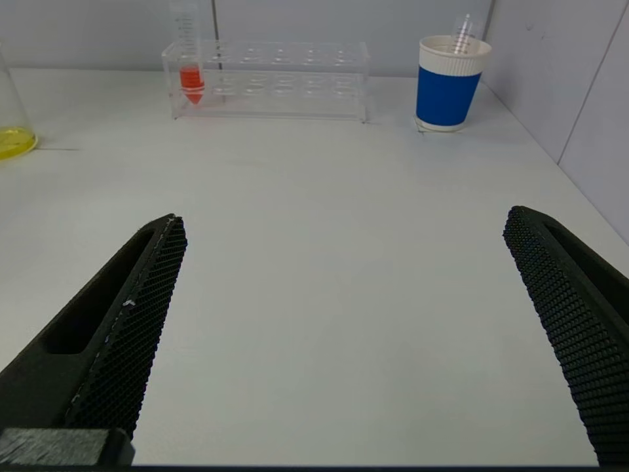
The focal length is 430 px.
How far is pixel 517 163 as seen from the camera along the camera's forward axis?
44.7 centimetres

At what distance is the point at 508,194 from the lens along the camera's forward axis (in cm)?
40.0

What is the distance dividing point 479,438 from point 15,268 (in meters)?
0.324

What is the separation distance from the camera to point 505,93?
0.579m

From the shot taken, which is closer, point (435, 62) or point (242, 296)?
point (242, 296)

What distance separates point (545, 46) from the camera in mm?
476

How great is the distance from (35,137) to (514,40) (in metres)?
0.585

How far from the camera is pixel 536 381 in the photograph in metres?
0.242

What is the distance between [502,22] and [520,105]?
0.452 feet

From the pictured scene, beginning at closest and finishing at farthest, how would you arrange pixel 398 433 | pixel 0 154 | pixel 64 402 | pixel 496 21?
pixel 64 402 → pixel 398 433 → pixel 0 154 → pixel 496 21

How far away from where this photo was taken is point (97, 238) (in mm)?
335

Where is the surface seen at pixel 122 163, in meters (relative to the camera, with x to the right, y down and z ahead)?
(-0.193, -0.073, 0.428)

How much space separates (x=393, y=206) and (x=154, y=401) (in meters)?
0.245

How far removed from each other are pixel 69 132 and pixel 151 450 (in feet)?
1.338

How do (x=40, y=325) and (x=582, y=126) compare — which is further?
(x=582, y=126)

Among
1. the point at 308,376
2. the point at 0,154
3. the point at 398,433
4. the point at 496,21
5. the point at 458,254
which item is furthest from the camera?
the point at 496,21

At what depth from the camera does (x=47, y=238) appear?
33.2 cm

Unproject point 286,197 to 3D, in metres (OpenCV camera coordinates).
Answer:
(-0.025, -0.034, 0.385)

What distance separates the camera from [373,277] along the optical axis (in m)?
0.307

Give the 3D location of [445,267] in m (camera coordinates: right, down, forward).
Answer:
(0.097, 0.024, 0.316)

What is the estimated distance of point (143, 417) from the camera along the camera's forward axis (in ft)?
0.716

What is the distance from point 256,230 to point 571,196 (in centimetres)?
29.4

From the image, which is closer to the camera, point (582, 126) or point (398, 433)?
point (398, 433)
